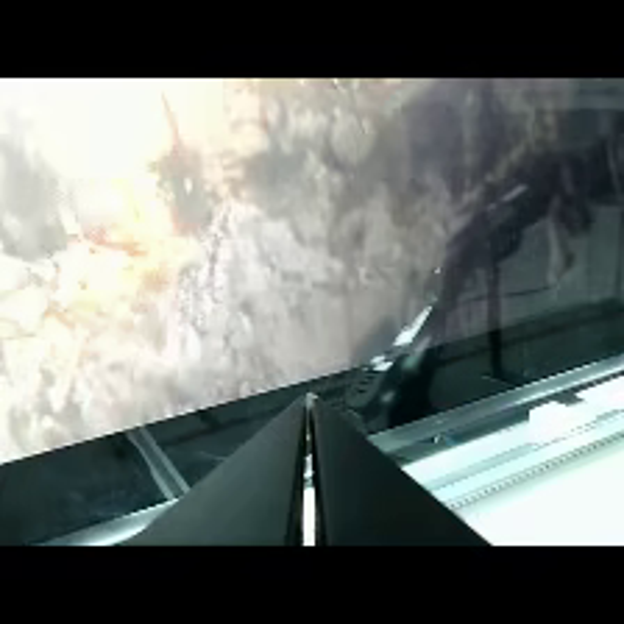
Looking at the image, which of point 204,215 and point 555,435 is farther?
point 555,435

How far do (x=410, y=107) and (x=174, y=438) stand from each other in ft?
0.663

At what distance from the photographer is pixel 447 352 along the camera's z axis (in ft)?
1.251

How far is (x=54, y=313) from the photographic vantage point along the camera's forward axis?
27.8 centimetres

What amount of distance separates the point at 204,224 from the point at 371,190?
9.0 cm

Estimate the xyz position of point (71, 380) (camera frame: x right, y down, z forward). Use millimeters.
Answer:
(-94, 25, 287)

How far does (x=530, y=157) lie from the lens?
1.248 ft

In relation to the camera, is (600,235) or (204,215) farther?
(600,235)

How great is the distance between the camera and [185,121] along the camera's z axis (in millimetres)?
288

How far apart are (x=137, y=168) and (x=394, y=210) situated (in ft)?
0.437

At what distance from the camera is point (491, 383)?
0.402 metres

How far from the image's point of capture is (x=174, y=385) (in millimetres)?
308

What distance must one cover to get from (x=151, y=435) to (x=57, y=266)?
90 millimetres

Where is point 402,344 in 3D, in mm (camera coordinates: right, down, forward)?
(61, 12, 365)

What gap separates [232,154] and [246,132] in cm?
1.2

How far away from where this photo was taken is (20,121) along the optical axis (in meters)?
0.259

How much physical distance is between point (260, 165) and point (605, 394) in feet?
0.961

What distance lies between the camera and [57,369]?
28.3 centimetres

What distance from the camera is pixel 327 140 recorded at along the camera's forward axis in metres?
0.321

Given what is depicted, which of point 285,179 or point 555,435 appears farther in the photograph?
point 555,435

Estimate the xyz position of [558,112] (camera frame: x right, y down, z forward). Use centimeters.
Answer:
(15.3, -12.1, 38.3)
